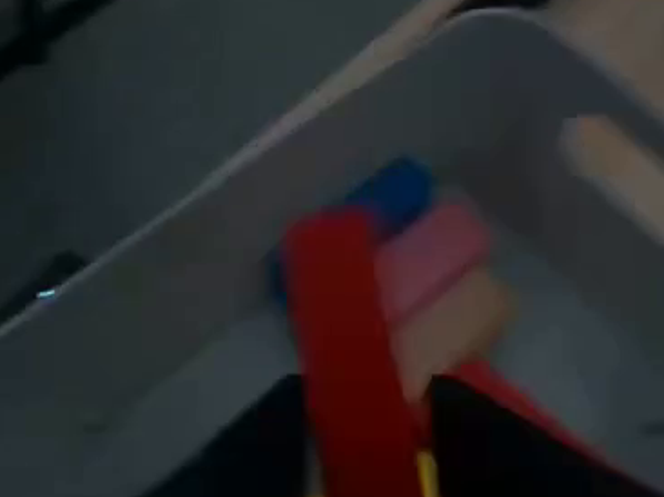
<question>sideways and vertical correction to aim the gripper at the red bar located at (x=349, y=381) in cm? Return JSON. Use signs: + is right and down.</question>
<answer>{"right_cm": -0.5, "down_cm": -1.2}</answer>
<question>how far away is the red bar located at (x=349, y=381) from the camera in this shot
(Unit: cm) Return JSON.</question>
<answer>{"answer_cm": 9.4}</answer>
